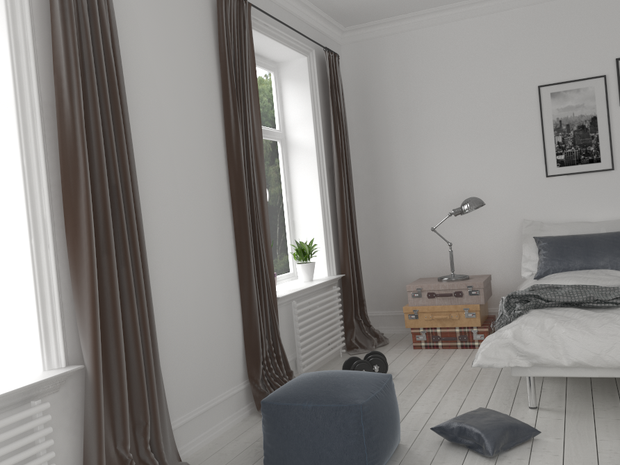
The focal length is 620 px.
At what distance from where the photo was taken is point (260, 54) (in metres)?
5.16

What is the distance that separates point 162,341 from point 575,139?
3.97 meters

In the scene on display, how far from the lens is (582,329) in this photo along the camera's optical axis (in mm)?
3282

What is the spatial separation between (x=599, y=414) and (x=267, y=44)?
11.5 feet

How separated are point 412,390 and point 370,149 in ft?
8.95

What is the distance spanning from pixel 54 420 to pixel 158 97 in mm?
1705

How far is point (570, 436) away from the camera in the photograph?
3.04 m

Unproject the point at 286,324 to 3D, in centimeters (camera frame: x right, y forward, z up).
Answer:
(-17, 451, -68)

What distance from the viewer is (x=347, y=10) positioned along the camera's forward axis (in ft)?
18.1

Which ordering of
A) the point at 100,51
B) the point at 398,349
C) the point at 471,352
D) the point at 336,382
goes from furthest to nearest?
the point at 398,349 → the point at 471,352 → the point at 336,382 → the point at 100,51

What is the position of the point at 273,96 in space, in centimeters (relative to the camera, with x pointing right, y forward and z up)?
(-32, 545, 120)

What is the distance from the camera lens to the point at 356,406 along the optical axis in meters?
2.71

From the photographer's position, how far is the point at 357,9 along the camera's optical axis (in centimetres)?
551

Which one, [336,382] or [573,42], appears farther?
[573,42]

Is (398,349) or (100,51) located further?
(398,349)

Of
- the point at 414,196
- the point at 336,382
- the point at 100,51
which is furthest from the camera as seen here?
the point at 414,196

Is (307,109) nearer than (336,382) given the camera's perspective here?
No

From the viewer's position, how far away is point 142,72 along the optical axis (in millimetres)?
3219

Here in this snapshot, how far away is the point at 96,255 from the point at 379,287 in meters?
3.83

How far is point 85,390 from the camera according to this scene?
8.47 ft

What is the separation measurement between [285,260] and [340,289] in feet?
1.92

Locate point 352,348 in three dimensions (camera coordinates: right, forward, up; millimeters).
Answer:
(374, 5389, -1014)

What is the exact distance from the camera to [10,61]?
2504mm
